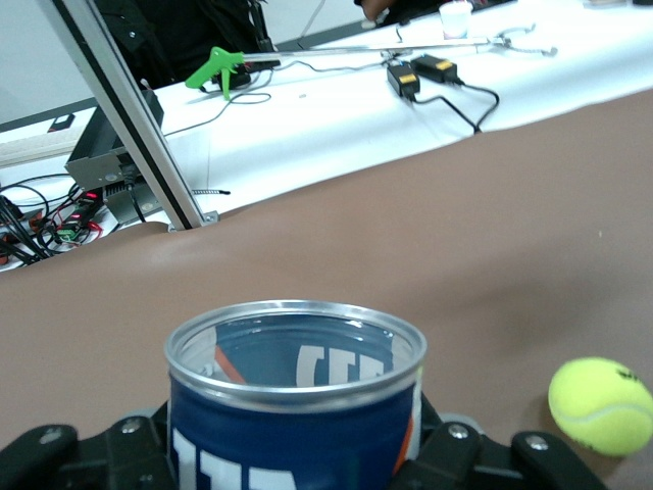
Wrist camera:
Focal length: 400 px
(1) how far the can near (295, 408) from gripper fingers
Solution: 0.09 m
